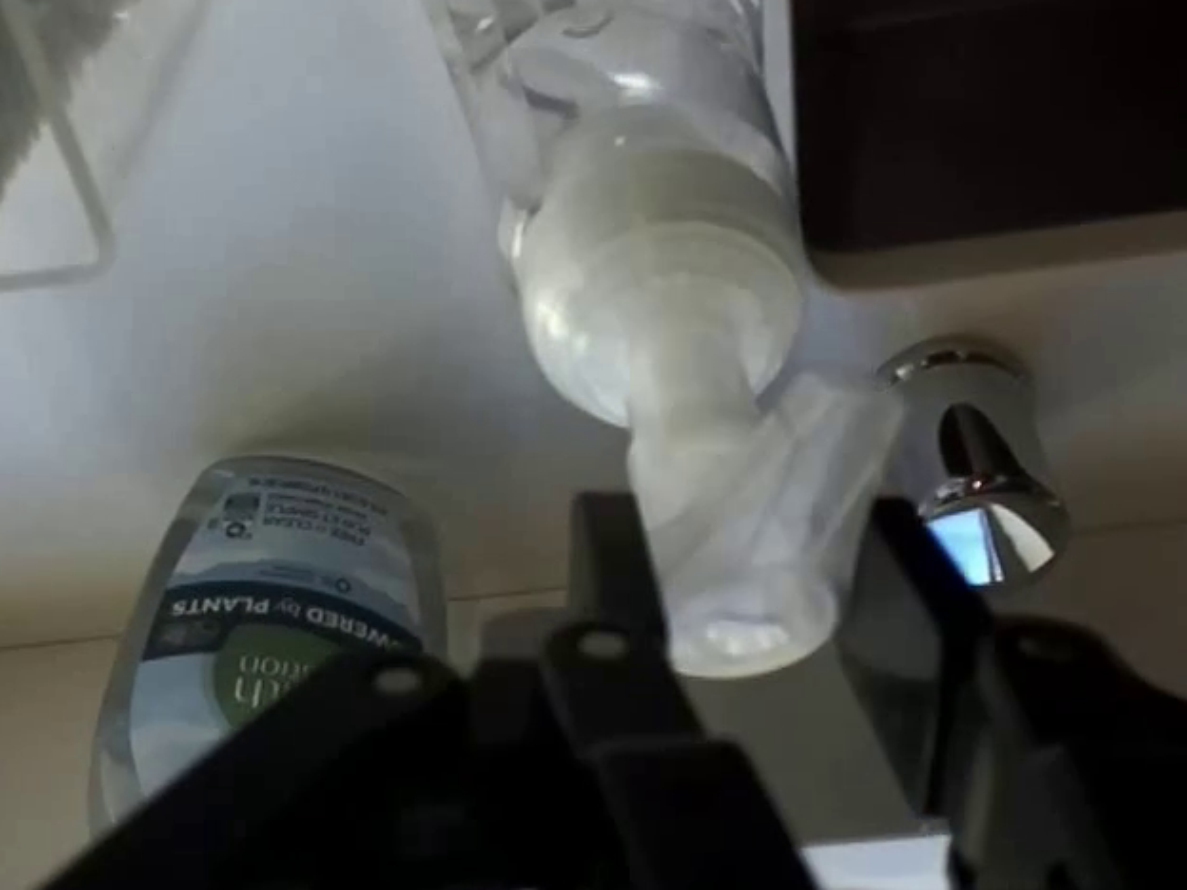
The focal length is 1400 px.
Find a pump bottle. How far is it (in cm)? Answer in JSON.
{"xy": [592, 40], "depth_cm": 24.0}
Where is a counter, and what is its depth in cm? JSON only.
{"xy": [250, 212], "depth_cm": 36.1}
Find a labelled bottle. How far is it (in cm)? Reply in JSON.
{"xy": [278, 619], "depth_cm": 36.1}
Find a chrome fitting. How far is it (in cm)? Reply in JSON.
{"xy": [978, 464], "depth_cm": 35.3}
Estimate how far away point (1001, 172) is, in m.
0.41
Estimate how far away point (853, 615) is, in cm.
16.6
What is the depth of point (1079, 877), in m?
0.10
